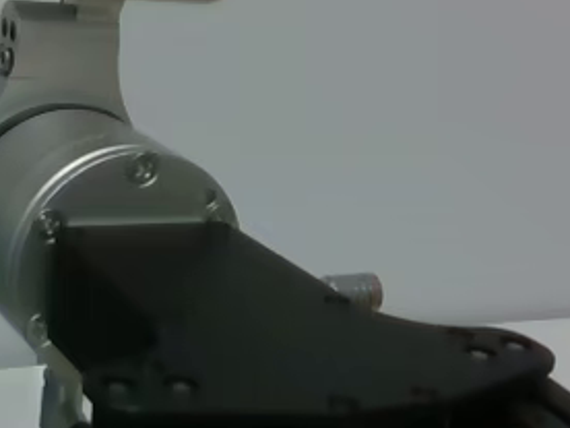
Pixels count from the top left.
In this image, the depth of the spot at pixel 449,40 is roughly 0.761 meters.
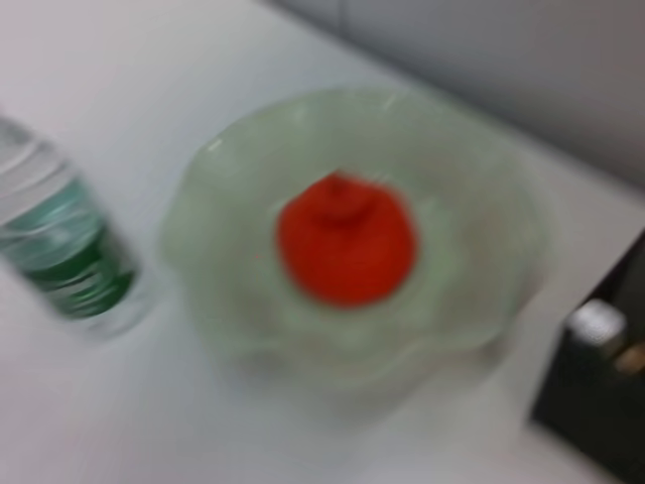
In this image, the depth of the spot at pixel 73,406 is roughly 0.359 meters.
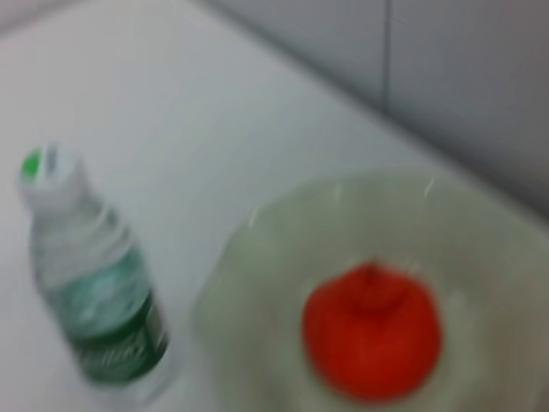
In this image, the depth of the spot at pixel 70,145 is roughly 0.643 meters.
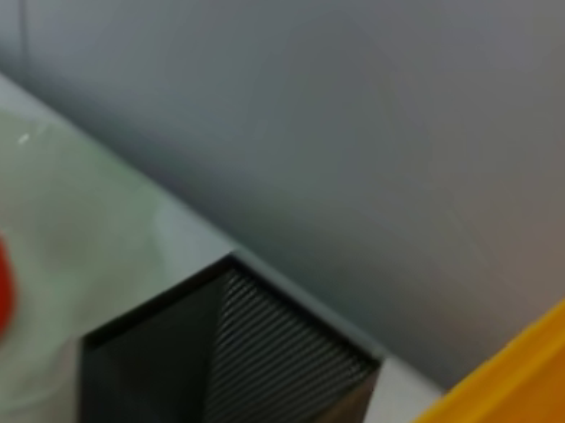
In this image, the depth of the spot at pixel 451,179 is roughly 0.410 meters.
